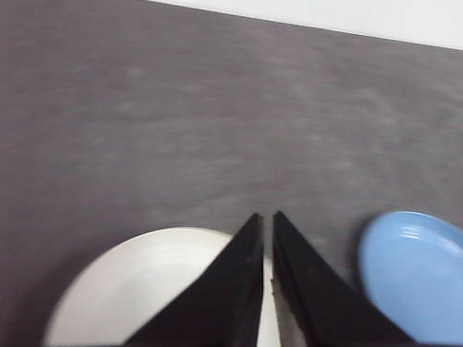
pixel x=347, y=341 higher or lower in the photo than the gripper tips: Lower.
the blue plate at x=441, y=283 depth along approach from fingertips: 0.294 metres.
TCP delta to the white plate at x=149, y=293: Left by 0.106 metres / down by 0.203 metres / forward by 0.197 metres.
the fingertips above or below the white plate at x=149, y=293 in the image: Above.
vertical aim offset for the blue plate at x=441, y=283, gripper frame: Down by 0.275 metres.
